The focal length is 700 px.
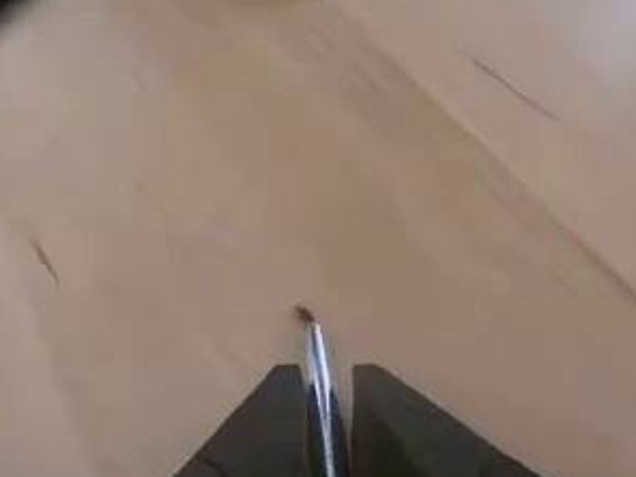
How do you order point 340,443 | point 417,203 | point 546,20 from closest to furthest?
point 340,443
point 417,203
point 546,20

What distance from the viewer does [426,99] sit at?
0.441 feet

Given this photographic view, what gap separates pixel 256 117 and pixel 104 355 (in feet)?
0.18

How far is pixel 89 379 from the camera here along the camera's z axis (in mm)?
108

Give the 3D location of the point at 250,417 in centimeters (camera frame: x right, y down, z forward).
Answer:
(-0.8, 2.1, 8.2)

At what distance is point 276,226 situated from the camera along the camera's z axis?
121mm

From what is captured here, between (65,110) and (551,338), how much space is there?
10.5cm

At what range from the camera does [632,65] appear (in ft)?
0.44

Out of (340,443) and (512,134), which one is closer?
(340,443)

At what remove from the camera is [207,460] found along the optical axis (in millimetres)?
70

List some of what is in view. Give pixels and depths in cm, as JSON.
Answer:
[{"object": "thin brush", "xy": [314, 370], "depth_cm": 10.5}]

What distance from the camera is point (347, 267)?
115 mm

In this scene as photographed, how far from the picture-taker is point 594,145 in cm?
12.5

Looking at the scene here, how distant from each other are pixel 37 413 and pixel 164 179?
0.05 metres

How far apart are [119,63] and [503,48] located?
0.263 feet

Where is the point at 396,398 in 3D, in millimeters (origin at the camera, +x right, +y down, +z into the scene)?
(10, 21, 92)

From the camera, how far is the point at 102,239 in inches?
4.85

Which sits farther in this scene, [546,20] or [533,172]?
[546,20]
